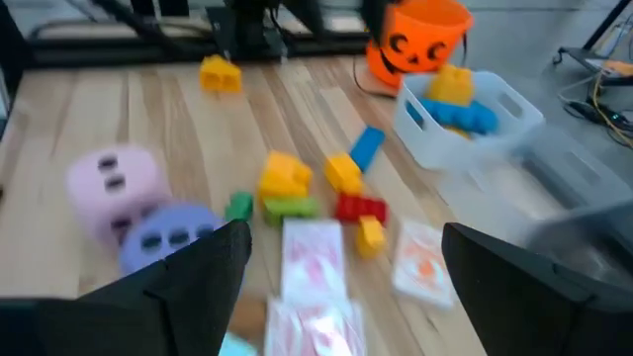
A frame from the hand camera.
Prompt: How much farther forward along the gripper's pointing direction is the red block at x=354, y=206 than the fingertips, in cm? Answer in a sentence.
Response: The axial distance from the jaws to the red block at x=354, y=206 is 26.0 cm.

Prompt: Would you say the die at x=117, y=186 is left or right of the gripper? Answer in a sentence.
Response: Relative to the gripper, the die at x=117, y=186 is on the left.

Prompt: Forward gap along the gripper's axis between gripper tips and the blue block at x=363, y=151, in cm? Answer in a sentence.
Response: In the pointing direction, the distance still to close between the jaws and the blue block at x=363, y=151 is 36.3 cm.

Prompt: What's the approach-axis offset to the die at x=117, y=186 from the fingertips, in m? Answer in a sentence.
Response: To be level with the die at x=117, y=186, the gripper must still advance 0.175 m.

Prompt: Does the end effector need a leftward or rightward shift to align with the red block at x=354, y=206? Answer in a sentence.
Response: Measured against the claw, the red block at x=354, y=206 lies right.

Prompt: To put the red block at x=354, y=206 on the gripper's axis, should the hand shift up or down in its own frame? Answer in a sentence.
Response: In the gripper frame, the vertical direction toward the red block at x=354, y=206 is down.

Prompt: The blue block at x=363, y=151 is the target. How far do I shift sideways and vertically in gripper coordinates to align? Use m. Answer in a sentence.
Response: To line the gripper up with the blue block at x=363, y=151 in its own frame, it should move 0.057 m right and 0.072 m down.

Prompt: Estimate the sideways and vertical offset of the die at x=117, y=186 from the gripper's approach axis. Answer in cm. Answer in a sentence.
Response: The sideways and vertical offset from the gripper's axis to the die at x=117, y=186 is 19.3 cm left and 5.2 cm down.

